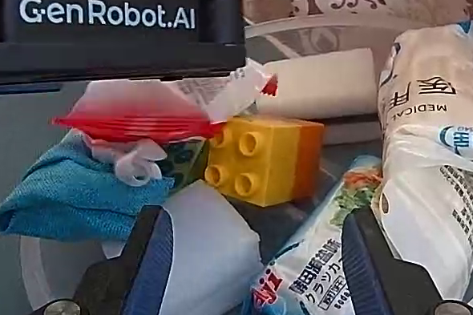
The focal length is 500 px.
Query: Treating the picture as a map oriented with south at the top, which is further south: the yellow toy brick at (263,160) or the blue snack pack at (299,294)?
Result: The yellow toy brick
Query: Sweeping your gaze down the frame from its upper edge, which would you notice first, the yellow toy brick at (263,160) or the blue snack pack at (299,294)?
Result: The yellow toy brick
